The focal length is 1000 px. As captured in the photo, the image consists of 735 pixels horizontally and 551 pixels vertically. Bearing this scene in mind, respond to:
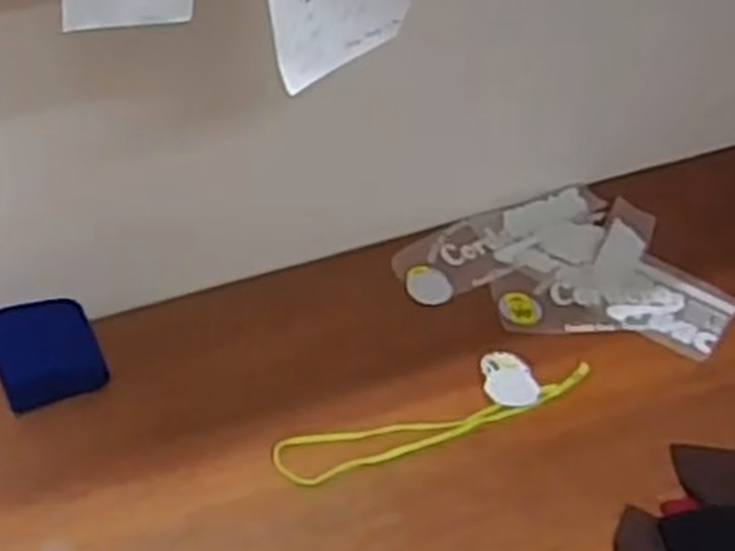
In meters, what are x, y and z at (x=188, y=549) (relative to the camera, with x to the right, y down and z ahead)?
(-0.169, 0.258, 0.938)

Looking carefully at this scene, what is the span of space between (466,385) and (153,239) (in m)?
0.391

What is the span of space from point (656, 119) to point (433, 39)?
39.0cm

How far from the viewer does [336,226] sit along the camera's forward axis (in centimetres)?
126.0

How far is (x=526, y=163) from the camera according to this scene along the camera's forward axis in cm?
138.1

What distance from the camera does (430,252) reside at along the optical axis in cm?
128.4

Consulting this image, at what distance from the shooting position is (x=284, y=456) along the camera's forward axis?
3.360 ft

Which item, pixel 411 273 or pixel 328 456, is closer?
pixel 328 456

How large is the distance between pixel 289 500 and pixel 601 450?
1.119 ft

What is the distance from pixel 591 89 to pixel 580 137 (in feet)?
0.218

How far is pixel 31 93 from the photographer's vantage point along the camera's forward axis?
39.64 inches

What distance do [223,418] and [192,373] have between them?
0.071 m

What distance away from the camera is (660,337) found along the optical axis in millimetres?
1217

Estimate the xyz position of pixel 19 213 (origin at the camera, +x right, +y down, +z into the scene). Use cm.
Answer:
(-38.0, -6.7, 105.3)

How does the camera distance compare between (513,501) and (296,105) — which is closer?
(513,501)

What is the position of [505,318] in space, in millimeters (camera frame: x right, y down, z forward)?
(163, 51, 1219)

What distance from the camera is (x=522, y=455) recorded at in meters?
1.071

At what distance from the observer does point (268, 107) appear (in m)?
1.161

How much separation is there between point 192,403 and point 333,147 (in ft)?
1.211

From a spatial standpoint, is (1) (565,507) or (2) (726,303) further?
(2) (726,303)

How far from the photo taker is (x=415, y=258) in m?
1.268
